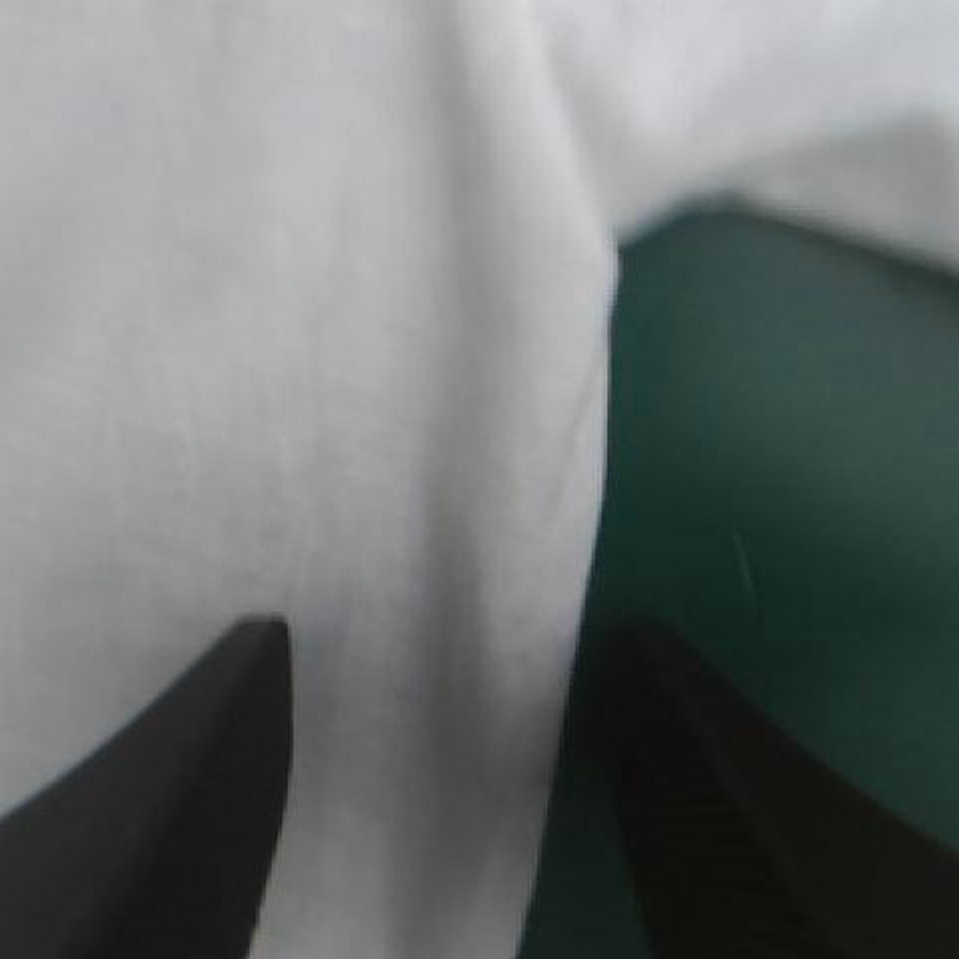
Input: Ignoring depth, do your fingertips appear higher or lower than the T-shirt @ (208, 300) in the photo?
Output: lower
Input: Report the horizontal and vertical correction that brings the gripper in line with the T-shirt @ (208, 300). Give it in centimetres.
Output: left 3.0 centimeters / up 4.5 centimeters
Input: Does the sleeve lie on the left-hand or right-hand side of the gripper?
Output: right
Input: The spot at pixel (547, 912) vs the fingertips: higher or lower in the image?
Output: lower
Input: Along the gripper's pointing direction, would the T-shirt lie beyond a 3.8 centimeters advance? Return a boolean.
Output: false
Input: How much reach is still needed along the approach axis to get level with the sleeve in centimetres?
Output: approximately 1.2 centimeters
